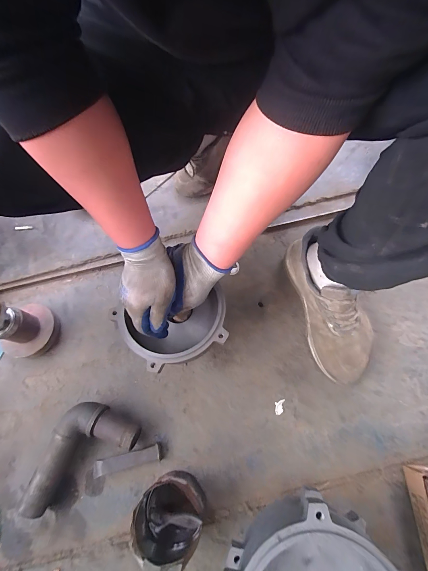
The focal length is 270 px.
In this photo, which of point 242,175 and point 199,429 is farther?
point 199,429

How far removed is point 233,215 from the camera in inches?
13.13

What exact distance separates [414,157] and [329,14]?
12.9cm

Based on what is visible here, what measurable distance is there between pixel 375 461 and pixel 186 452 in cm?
33.5

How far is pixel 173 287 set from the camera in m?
0.40

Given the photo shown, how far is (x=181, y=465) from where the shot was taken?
1.609ft

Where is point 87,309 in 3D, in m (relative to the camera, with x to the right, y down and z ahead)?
(-0.293, 0.054, 0.625)

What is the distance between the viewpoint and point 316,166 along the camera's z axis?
28.0 centimetres

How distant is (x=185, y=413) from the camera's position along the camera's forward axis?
0.52 m

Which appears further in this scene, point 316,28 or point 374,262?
point 374,262

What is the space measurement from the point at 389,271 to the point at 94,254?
612 mm

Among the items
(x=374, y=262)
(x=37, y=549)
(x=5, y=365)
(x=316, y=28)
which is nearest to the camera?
(x=316, y=28)

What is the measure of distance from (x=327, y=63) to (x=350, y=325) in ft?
1.36

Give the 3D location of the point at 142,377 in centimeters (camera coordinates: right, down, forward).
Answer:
(-14.6, 18.8, 55.4)

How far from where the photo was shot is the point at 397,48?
177mm

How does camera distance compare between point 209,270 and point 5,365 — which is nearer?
point 209,270

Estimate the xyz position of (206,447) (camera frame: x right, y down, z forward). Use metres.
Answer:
(-0.015, 0.301, 0.502)

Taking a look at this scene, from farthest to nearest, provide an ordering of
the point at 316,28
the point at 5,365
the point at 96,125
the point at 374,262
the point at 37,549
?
1. the point at 5,365
2. the point at 37,549
3. the point at 374,262
4. the point at 96,125
5. the point at 316,28

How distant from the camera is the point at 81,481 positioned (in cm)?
48.8

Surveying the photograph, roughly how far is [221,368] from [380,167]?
425 millimetres

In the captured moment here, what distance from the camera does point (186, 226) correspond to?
2.246 feet

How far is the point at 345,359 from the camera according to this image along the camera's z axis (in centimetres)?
49.9

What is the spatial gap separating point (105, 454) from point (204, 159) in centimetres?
63.2
